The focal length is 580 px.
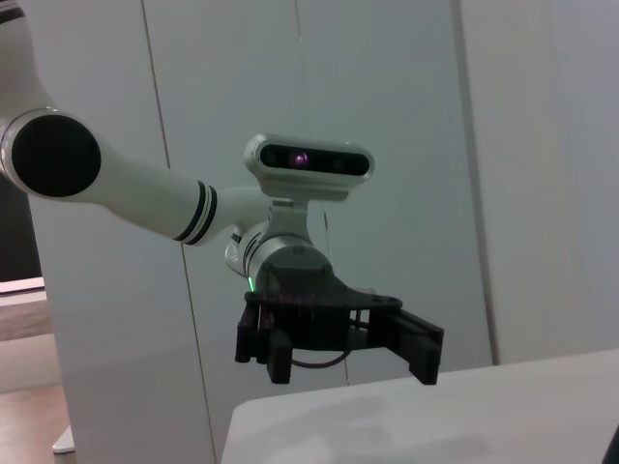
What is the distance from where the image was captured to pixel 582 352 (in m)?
1.005

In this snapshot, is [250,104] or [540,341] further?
[250,104]

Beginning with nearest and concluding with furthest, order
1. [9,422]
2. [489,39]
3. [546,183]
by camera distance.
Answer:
[546,183] → [489,39] → [9,422]

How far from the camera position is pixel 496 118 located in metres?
1.244

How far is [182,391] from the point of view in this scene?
1495 mm

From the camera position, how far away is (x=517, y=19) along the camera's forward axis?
1.071 m

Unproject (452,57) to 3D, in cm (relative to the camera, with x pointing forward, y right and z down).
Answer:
(140.2, 32.4, -42.3)

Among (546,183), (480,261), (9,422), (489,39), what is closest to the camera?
(546,183)

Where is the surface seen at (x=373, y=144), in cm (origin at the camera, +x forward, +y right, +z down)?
(143.2, 14.2, -22.2)

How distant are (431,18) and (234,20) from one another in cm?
47.6

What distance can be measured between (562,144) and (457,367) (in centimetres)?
67.8

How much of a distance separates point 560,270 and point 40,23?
52.63 inches

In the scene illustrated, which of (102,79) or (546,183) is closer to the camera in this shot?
(546,183)

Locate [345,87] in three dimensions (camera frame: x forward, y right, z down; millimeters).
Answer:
(1429, 73, -360)

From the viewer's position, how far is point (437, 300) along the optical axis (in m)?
1.443

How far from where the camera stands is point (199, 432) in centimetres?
150.0

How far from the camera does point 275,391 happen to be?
1.479 m

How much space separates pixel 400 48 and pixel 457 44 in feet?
0.438

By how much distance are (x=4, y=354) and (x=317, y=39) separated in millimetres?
2798

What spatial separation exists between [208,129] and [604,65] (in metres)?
0.926

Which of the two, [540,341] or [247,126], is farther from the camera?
[247,126]

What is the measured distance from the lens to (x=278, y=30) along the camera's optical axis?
4.704ft

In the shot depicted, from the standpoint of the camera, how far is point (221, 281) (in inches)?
57.98
